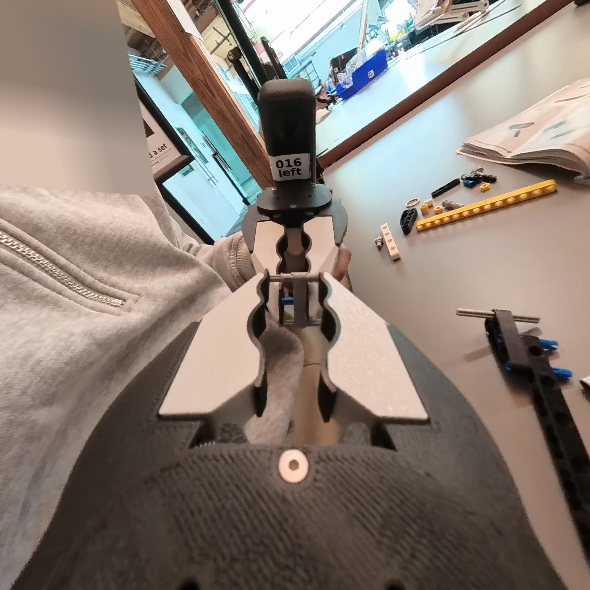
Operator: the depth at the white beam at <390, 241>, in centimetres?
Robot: The estimated depth of the white beam at <390, 241> from the camera is 26.8 centimetres.
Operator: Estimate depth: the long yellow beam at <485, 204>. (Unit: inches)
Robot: Measured from the camera, the long yellow beam at <485, 204> is 8.7 inches away.
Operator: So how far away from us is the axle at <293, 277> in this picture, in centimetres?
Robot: The axle at <293, 277> appears at a camera distance of 15.1 centimetres.
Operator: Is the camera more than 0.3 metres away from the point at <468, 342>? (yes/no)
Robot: no
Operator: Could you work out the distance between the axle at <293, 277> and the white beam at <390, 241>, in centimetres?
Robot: The distance of the axle at <293, 277> from the white beam at <390, 241> is about 16.4 centimetres.
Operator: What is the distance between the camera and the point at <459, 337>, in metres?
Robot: Along the camera's viewing axis, the point at <459, 337> is 0.160 metres out.
